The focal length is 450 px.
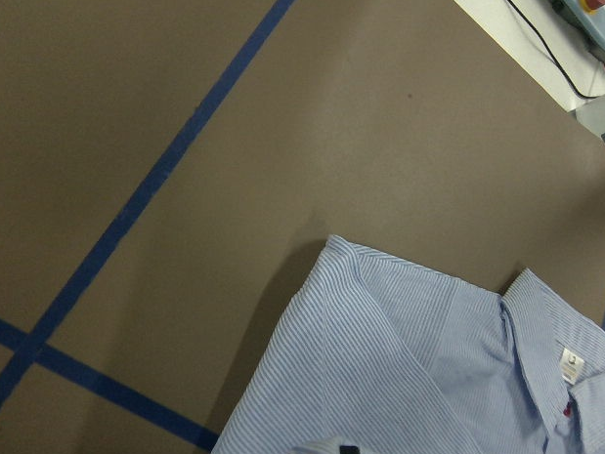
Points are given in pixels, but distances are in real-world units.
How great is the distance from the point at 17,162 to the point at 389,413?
270mm

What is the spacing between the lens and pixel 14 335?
0.735 ft

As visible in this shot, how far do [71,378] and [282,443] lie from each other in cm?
12.4

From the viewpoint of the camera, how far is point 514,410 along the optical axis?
354 millimetres

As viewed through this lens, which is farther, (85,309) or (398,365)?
(398,365)

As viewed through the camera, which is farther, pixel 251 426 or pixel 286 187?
pixel 286 187

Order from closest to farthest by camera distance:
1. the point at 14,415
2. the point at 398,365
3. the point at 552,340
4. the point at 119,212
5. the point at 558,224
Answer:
1. the point at 14,415
2. the point at 119,212
3. the point at 398,365
4. the point at 552,340
5. the point at 558,224

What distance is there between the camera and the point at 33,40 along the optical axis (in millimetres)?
251

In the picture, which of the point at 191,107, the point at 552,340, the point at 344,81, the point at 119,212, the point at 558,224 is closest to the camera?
the point at 119,212

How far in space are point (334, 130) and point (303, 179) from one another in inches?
1.83

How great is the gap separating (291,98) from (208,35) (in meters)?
0.067

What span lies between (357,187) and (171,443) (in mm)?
200

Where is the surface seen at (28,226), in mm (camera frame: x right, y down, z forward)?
(-141, -1, 235)

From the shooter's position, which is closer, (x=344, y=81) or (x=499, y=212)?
(x=344, y=81)

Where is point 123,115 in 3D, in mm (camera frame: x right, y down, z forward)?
(-104, -65, 265)

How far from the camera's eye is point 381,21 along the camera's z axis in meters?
0.361

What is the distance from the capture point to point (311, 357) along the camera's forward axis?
0.289 metres

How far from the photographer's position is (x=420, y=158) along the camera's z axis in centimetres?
35.6

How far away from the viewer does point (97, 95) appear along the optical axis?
0.854ft

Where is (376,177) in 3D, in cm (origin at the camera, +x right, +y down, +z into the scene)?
(5.5, -3.7, 33.5)

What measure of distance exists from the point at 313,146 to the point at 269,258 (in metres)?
0.085

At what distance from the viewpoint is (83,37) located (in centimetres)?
26.2

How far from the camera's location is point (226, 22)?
0.303 m
